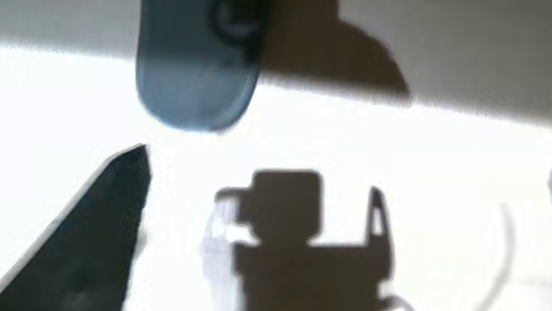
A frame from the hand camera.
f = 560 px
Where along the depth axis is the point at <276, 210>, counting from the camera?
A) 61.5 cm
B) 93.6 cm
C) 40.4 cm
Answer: C
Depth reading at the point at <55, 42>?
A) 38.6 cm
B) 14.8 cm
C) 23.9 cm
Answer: A
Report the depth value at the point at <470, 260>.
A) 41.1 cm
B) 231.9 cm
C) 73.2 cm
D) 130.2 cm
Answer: A
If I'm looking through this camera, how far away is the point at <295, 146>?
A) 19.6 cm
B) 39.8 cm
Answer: B
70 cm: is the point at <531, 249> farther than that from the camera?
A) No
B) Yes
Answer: A
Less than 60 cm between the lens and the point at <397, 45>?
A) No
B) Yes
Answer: B
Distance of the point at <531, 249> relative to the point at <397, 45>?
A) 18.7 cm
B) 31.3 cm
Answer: A
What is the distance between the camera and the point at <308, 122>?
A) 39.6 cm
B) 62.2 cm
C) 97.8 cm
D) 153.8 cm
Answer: A
